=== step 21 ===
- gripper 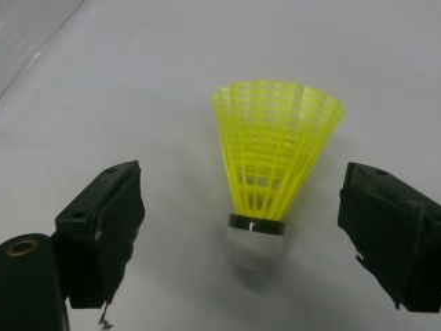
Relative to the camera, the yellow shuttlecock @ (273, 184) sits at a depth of 13 centimeters.
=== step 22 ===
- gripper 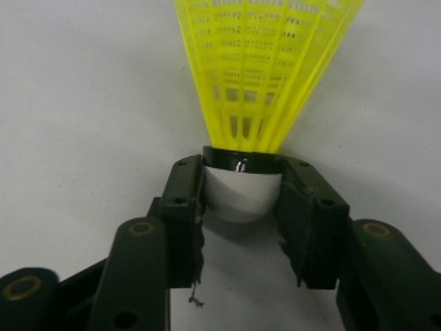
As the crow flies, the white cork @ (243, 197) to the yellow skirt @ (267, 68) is 3 centimeters.
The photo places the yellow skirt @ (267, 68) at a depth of 7 centimeters.
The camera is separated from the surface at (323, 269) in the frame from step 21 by 15 centimeters.
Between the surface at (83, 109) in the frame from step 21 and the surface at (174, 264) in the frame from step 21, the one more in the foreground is the surface at (174, 264) in the frame from step 21.
